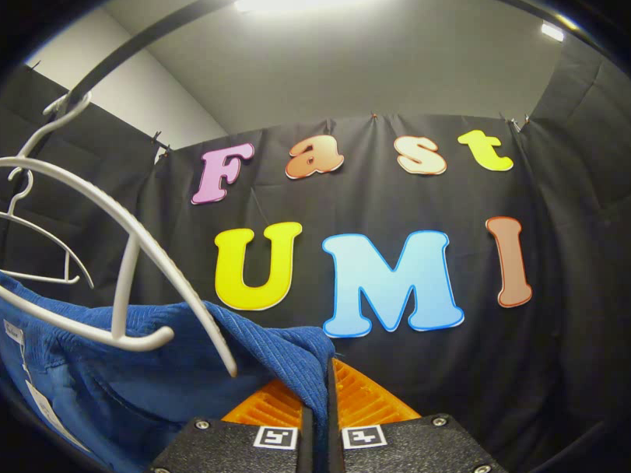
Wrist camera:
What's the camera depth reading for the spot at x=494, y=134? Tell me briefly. Close to 79.6cm.
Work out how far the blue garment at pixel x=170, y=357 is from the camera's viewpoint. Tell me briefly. It's about 12.3cm away.
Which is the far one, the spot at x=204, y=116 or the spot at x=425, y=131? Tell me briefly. It would be the spot at x=204, y=116.
